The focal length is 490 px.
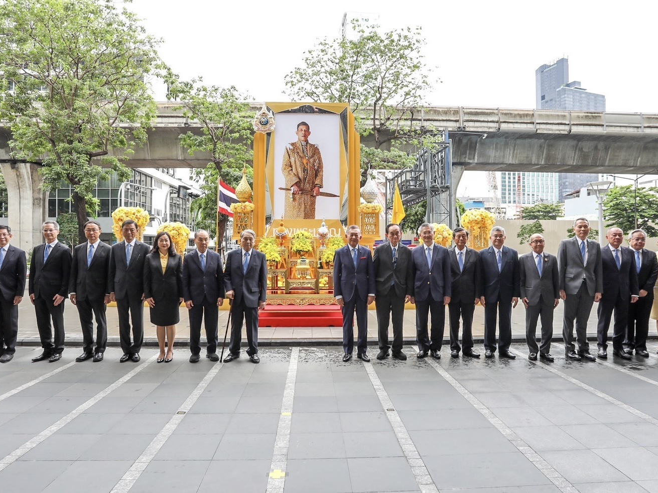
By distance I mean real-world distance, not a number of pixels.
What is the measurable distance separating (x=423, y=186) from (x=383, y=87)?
617 centimetres

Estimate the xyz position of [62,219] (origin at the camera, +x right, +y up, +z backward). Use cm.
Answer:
(-2237, 224, -4270)

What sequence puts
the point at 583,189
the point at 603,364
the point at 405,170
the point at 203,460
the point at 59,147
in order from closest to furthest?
the point at 203,460
the point at 603,364
the point at 59,147
the point at 405,170
the point at 583,189

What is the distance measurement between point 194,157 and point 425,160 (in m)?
10.4

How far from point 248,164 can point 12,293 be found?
1614cm

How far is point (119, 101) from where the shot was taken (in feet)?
53.3

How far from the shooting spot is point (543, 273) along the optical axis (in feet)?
22.3

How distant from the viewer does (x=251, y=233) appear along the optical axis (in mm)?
7079

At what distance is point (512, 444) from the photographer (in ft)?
12.7

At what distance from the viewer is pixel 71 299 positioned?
6.98m

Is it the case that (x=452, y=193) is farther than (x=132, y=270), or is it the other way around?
(x=452, y=193)

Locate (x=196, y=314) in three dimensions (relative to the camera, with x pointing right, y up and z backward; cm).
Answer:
(-184, -94, -697)

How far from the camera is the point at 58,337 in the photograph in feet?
23.4

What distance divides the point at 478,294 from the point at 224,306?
21.8 ft

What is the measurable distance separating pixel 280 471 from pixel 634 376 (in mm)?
4673

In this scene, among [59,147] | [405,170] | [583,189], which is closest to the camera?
[59,147]

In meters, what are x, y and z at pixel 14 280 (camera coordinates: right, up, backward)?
(-4.45, -0.48, -7.21)

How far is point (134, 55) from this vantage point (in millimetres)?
15890

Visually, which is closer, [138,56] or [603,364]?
[603,364]

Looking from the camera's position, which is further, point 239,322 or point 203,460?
point 239,322

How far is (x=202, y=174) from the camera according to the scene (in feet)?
76.5

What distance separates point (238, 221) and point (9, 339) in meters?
5.67

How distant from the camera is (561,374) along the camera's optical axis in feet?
19.7
